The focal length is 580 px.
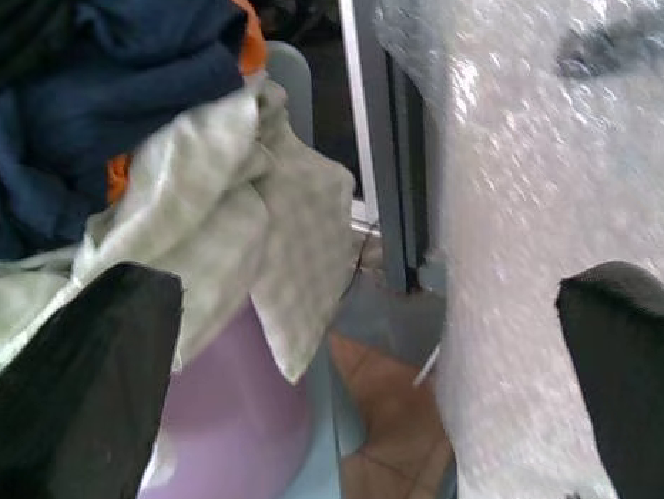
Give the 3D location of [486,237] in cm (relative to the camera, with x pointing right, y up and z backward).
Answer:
(7.2, 0.6, -27.3)

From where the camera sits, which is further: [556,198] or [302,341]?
[302,341]

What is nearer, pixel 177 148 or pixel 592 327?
pixel 592 327

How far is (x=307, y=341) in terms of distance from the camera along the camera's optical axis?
407 mm

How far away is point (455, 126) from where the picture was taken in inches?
10.02

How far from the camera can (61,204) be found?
31.2cm

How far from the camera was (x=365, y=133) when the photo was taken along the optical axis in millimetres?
1050

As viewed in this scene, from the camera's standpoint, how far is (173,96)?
1.134ft

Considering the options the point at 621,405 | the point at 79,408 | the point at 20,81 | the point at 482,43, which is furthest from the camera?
the point at 20,81

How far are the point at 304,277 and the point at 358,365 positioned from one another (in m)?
0.676

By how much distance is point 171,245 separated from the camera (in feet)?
1.006

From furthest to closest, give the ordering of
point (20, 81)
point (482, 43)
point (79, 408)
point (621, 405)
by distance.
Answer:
1. point (20, 81)
2. point (482, 43)
3. point (621, 405)
4. point (79, 408)

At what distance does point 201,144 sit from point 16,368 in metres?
0.285

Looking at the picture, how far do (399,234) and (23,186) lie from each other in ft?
2.816

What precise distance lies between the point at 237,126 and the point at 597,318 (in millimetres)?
292

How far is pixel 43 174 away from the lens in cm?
31.0

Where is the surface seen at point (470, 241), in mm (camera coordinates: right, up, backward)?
(67, 4, -283)

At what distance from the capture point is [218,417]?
0.449m

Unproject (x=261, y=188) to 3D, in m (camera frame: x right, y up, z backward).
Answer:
(-0.045, 0.038, -0.368)

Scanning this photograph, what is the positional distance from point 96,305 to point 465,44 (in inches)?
7.81

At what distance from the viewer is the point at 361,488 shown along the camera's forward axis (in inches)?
35.62

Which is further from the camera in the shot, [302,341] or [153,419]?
[302,341]

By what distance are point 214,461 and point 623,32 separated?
42.5 centimetres
